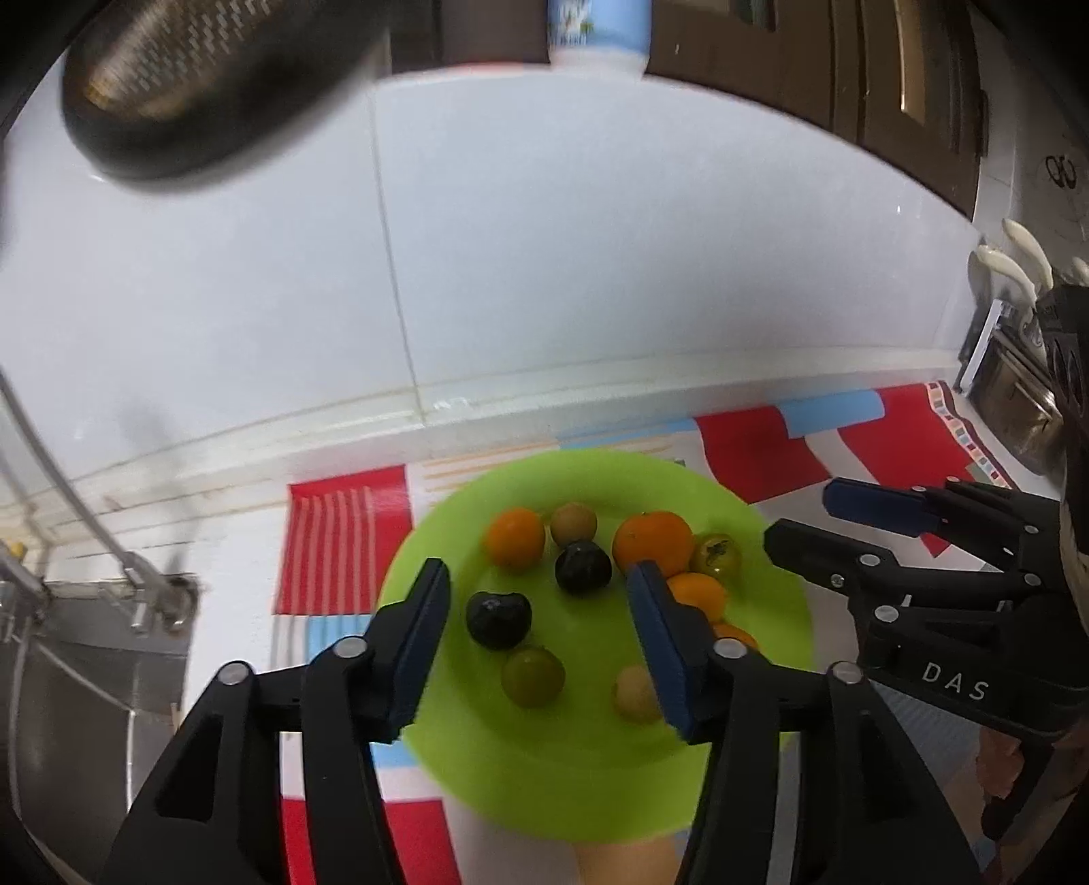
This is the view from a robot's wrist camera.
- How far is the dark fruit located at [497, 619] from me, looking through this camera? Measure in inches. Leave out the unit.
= 6.9
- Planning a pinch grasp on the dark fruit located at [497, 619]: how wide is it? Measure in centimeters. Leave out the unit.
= 2.9
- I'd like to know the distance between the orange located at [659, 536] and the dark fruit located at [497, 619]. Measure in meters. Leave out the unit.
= 0.085
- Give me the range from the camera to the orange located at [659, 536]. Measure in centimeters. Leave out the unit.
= 19.2
